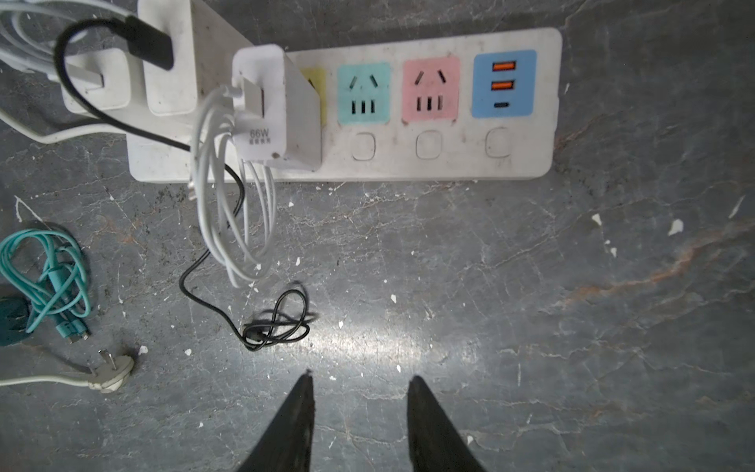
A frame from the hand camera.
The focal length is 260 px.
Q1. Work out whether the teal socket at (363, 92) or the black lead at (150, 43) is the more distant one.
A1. The teal socket

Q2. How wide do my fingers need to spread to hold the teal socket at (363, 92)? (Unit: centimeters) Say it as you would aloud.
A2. Three centimetres

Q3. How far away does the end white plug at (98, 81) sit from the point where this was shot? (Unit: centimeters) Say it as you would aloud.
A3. Thirteen centimetres

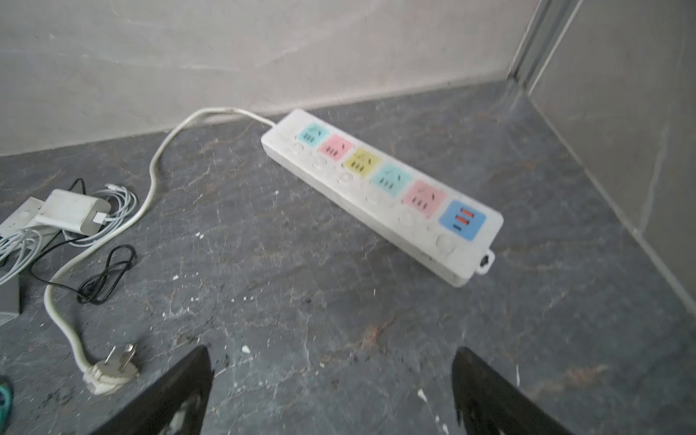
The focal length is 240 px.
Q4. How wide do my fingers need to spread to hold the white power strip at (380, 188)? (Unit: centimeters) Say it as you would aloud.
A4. Eight centimetres

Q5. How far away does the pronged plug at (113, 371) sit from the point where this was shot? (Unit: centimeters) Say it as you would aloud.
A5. Twenty-three centimetres

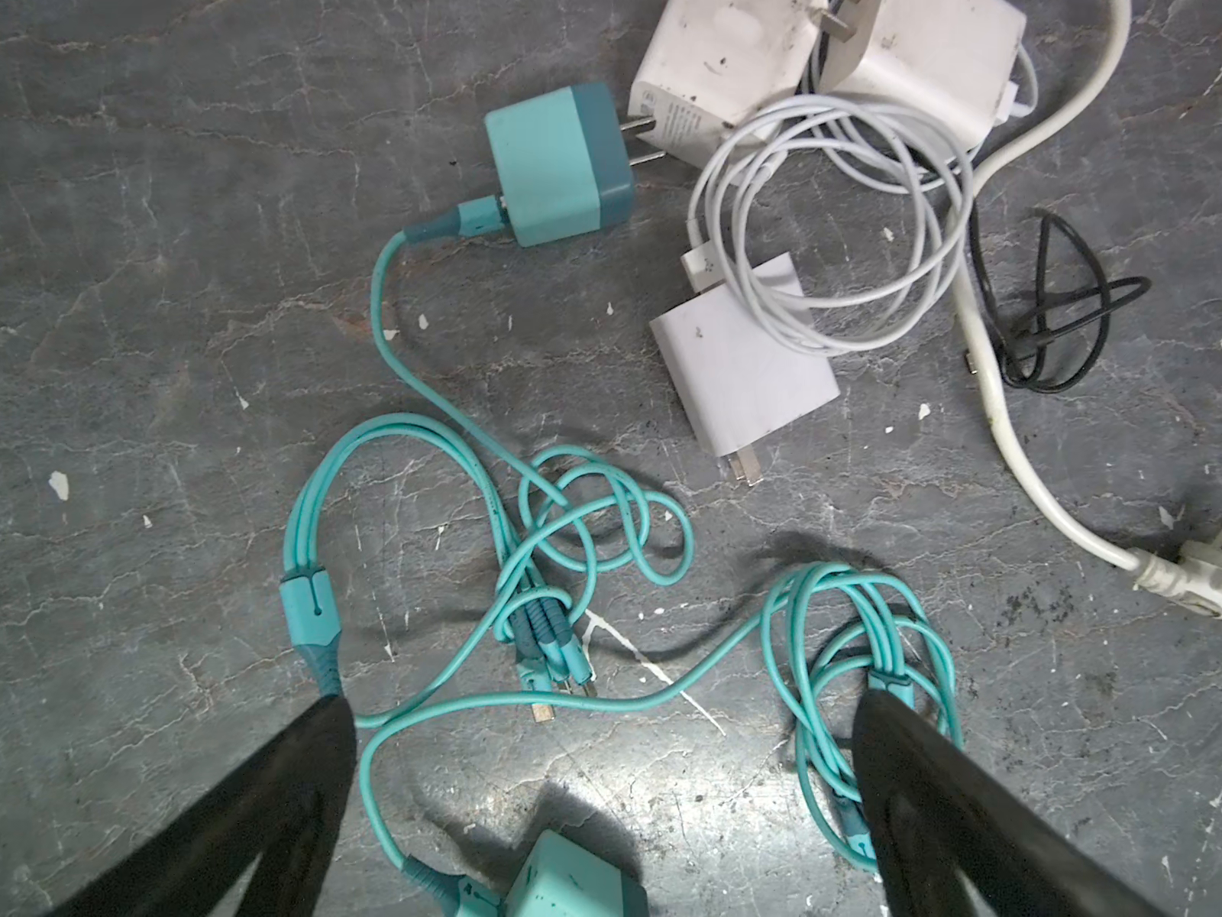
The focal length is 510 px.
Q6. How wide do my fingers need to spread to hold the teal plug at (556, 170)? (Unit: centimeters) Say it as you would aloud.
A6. Four centimetres

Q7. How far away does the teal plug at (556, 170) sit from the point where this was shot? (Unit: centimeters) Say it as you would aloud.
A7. Eighteen centimetres

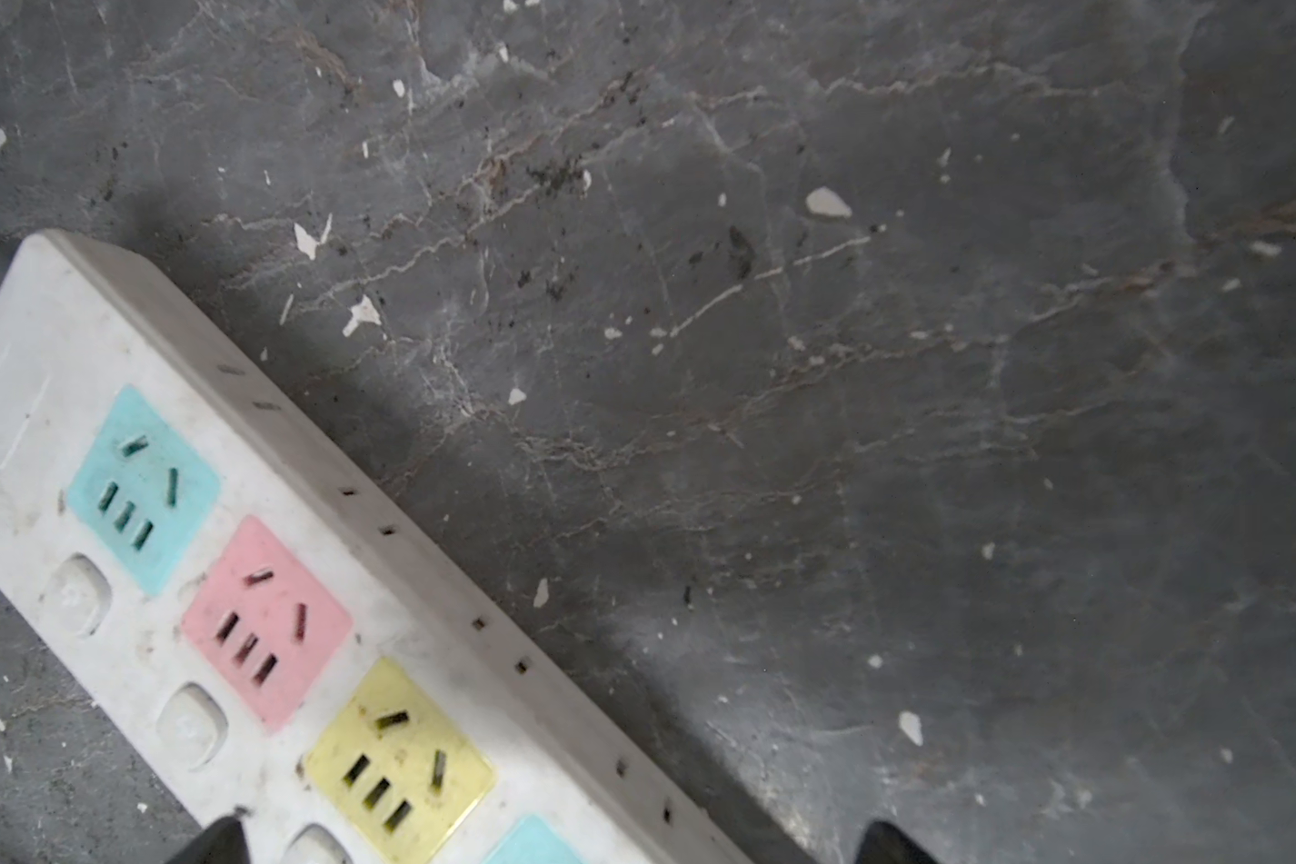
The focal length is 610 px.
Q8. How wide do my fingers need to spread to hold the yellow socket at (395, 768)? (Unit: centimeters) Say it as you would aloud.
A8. Three centimetres

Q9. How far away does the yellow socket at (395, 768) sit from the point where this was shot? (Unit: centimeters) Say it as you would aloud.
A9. Thirteen centimetres

